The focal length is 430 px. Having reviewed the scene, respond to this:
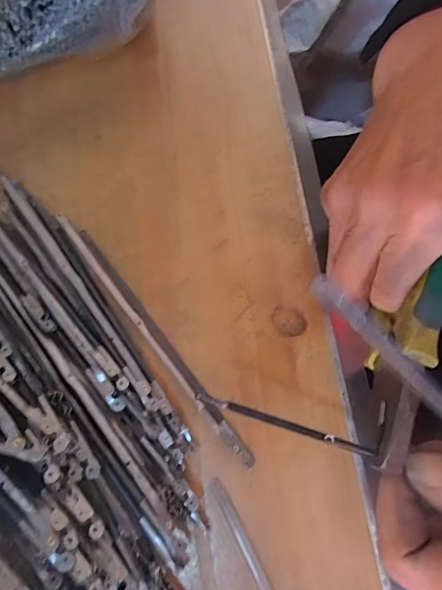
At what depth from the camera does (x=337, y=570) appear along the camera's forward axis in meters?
0.212

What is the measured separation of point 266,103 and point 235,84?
0.030 m

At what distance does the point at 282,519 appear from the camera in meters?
0.219

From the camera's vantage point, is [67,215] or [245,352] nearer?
[245,352]

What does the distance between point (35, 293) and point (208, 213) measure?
114 millimetres

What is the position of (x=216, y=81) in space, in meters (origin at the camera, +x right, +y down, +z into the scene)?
(-0.003, -0.158, 0.315)

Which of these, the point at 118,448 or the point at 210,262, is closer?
the point at 118,448

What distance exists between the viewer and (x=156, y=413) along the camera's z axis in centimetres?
21.9

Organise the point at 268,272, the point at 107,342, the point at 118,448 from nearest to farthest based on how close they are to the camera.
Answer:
1. the point at 118,448
2. the point at 107,342
3. the point at 268,272

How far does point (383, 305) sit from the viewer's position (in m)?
0.198

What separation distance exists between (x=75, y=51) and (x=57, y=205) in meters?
0.125

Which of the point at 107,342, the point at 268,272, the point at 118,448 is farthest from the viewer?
the point at 268,272

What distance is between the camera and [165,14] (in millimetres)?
326

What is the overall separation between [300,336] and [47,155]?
205 millimetres

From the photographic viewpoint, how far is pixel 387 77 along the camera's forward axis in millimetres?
215

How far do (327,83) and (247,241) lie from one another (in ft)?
2.183

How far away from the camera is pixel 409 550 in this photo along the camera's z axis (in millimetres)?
156

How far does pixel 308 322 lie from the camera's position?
251 millimetres

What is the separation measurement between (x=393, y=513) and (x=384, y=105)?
186 millimetres

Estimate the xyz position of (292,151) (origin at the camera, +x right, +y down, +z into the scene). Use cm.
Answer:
(4.8, -9.6, 28.6)

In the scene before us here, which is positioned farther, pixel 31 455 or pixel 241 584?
pixel 241 584

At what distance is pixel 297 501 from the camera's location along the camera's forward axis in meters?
0.222

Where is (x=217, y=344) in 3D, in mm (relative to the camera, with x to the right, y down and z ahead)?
(-2, 29, 247)
